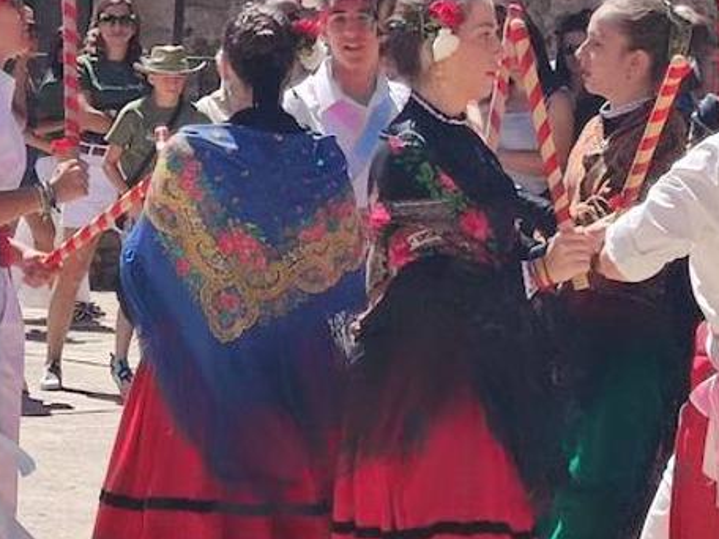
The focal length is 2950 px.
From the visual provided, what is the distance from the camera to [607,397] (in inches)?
283

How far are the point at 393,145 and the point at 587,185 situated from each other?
110cm

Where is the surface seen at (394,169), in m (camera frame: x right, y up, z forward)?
(0.07, 0.21, 6.20)

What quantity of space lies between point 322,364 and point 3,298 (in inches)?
36.7

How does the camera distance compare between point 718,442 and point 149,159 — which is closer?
point 718,442

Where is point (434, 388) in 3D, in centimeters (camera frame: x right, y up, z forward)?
(16, -25, 616)

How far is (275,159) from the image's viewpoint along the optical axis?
6571 millimetres

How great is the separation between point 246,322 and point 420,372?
1.79ft

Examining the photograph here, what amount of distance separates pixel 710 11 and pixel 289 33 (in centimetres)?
1727

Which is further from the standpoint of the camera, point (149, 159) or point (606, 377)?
point (149, 159)

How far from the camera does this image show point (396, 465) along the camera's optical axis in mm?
6181

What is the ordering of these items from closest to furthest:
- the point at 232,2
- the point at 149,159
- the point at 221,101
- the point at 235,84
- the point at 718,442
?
the point at 718,442
the point at 235,84
the point at 221,101
the point at 149,159
the point at 232,2

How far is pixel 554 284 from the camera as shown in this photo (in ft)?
19.8

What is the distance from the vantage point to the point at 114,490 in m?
6.64

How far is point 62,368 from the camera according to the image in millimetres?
15154

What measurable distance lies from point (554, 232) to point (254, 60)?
812 millimetres

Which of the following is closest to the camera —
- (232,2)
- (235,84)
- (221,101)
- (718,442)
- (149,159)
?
(718,442)

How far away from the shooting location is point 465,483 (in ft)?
20.2

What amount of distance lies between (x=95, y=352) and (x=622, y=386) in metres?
9.31

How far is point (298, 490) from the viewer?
657 centimetres

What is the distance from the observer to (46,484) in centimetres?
1149

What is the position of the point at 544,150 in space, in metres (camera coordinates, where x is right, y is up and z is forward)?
(0.39, 0.25, 6.26)

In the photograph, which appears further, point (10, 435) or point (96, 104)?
point (96, 104)
